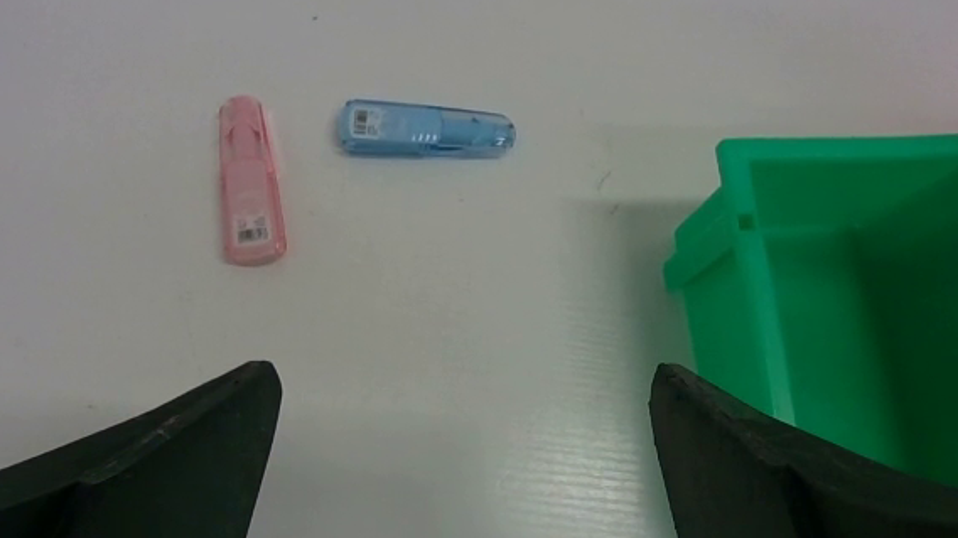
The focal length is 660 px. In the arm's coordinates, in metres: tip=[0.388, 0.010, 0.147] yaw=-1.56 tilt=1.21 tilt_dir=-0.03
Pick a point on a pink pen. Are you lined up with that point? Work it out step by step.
Pink pen: pixel (255, 240)
Going straight down, the gripper lands at: (446, 446)
Error right in the picture ≈ -0.087 m
Error up in the picture ≈ 0.088 m
Picture right, in the arm's axes = (cos(yaw), sin(yaw)) = (cos(-1.56), sin(-1.56)) = (0.011, -1.000)
Picture up, in the arm's axes = (-sin(yaw), cos(yaw)) = (1.000, 0.011)
Move = error right * picture right + error up * picture up = -0.087 * (0.011, -1.000) + 0.088 * (1.000, 0.011) = (0.087, 0.088) m
Target = tip + move = (0.388, 0.010) + (0.087, 0.088) = (0.475, 0.098) m
Length of the move = sqrt(0.087^2 + 0.088^2) = 0.124 m
Lined up (within 0.02 m)? 0.124 >= 0.02, so no
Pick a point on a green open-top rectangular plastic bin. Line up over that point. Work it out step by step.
Green open-top rectangular plastic bin: pixel (847, 269)
Going straight down, the gripper lands at: (446, 446)
Error right in the picture ≈ 0.198 m
Error up in the picture ≈ 0.085 m
Picture right, in the arm's axes = (cos(yaw), sin(yaw)) = (cos(-1.56), sin(-1.56)) = (0.011, -1.000)
Picture up, in the arm's axes = (-sin(yaw), cos(yaw)) = (1.000, 0.011)
Move = error right * picture right + error up * picture up = 0.198 * (0.011, -1.000) + 0.085 * (1.000, 0.011) = (0.087, -0.197) m
Target = tip + move = (0.388, 0.010) + (0.087, -0.197) = (0.475, -0.187) m
Length of the move = sqrt(0.087^2 + (-0.197)^2) = 0.215 m
Lined up already (within 0.02 m)? 0.215 >= 0.02, so no
